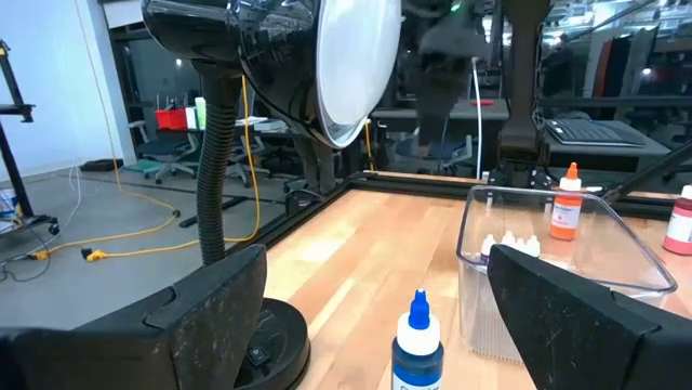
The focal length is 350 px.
the point at (191, 158) depth (centimetres):
292
depth of the blue-topped bottle seen at (416, 336) (centimetres):
22
estimated depth of the point at (106, 197) (centimetres):
253
depth at the point at (245, 228) (centimetres):
196
